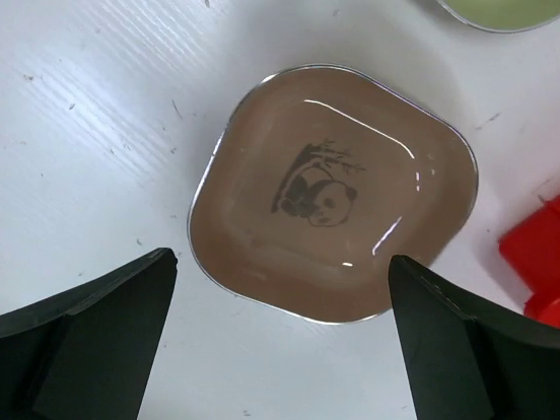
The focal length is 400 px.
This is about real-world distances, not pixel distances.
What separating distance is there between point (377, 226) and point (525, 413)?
20.1 cm

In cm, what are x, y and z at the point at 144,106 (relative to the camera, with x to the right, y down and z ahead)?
(-7.4, -5.7, 22.1)

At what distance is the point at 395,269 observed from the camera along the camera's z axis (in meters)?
0.137

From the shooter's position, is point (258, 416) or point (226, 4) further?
point (258, 416)

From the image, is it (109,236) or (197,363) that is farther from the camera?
(197,363)

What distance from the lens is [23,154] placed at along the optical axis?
232 millimetres

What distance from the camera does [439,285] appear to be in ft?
0.342

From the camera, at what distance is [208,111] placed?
224 millimetres

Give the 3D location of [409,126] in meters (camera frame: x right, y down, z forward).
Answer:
(0.072, -0.046, 0.218)

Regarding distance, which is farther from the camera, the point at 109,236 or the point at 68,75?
the point at 109,236

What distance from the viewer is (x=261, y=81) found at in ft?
0.711

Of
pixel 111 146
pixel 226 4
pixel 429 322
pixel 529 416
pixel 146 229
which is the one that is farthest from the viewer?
pixel 146 229

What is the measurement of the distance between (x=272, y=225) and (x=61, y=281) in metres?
0.150

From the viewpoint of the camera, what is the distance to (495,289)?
292 millimetres

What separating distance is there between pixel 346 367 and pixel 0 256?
0.867ft

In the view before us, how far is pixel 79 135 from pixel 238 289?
127 millimetres

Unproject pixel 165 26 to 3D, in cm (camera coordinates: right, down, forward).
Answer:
(-5.8, -9.3, 20.4)

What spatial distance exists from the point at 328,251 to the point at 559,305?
0.133 meters

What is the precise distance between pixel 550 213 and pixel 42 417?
285mm

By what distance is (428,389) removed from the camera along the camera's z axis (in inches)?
4.00

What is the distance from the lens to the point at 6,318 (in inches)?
3.33

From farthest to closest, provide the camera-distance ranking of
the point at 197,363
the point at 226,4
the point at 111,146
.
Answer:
the point at 197,363 → the point at 111,146 → the point at 226,4

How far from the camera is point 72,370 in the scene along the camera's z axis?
8.4cm
